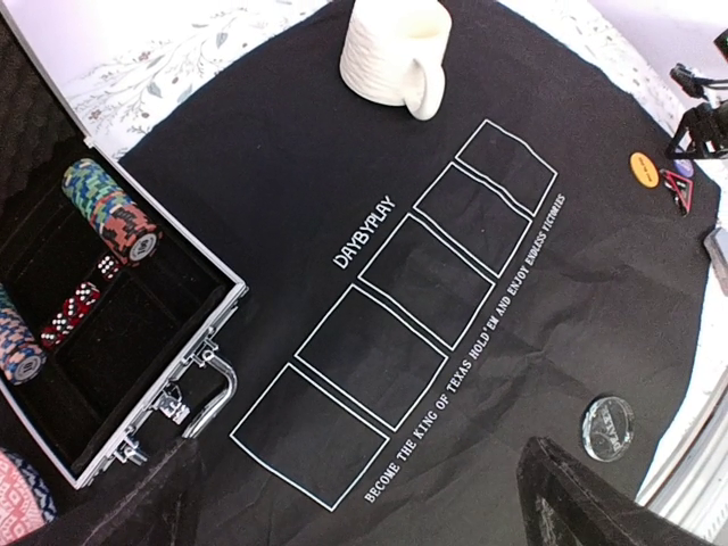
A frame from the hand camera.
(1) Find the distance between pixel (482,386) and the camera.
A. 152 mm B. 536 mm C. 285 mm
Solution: C. 285 mm
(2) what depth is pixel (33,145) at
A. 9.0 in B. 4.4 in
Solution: A. 9.0 in
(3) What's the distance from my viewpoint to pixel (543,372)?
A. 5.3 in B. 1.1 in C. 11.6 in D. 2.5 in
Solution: C. 11.6 in
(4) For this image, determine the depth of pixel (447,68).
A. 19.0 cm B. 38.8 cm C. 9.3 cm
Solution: B. 38.8 cm
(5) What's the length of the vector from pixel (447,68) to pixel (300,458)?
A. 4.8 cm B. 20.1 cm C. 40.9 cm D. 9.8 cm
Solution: C. 40.9 cm
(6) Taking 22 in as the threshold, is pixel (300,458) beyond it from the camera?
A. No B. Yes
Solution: A. No
